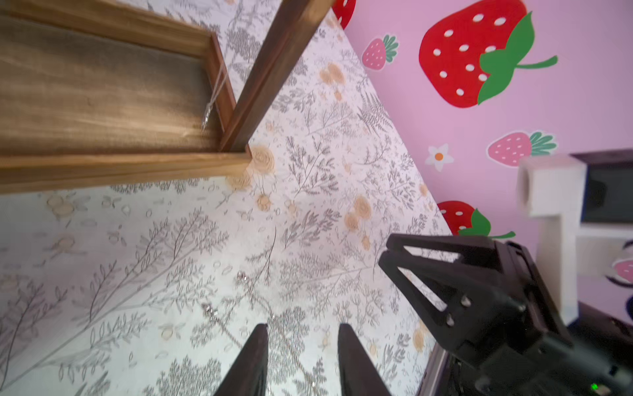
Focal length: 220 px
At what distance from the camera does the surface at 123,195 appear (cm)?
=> 18.7 cm.
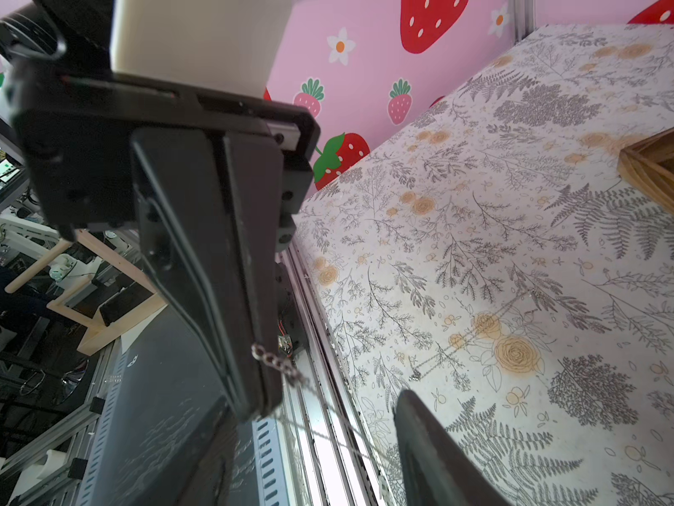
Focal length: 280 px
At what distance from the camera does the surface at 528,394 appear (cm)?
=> 29.8 cm.
